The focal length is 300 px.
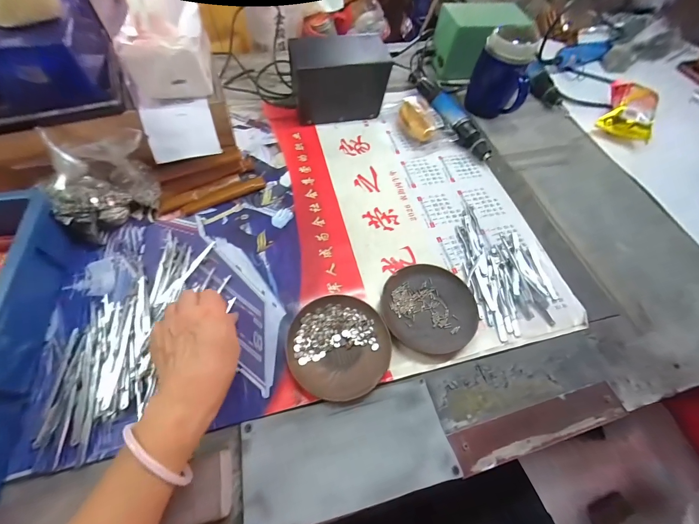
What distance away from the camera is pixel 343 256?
41.3 cm

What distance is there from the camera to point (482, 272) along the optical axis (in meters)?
0.407

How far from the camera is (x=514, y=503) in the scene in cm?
40.2

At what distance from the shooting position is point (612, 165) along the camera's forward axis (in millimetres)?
546

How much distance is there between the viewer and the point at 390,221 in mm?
452

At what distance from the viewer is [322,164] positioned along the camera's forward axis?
19.85 inches

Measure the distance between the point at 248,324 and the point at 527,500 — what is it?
1.448 ft

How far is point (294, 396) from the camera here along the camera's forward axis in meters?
0.314

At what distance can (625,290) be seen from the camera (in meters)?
0.409

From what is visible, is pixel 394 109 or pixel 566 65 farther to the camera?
pixel 566 65

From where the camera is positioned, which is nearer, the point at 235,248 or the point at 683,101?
the point at 235,248

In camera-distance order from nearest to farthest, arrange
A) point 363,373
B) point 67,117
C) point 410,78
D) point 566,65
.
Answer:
point 363,373 → point 67,117 → point 410,78 → point 566,65

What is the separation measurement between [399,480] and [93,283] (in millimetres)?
420

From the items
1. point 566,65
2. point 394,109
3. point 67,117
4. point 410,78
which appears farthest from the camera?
point 566,65

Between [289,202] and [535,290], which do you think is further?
[289,202]

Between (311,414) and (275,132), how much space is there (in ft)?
1.513

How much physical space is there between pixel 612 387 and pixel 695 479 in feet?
3.145

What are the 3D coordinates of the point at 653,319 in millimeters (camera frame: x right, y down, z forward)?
(406, 77, 398)

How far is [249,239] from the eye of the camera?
0.417m

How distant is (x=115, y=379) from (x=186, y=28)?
0.412 metres

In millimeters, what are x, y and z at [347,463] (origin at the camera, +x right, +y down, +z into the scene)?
(-2, 198, 292)

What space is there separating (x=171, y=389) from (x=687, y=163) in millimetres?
1057

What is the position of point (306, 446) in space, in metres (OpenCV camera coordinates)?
(-0.043, 0.183, 0.297)
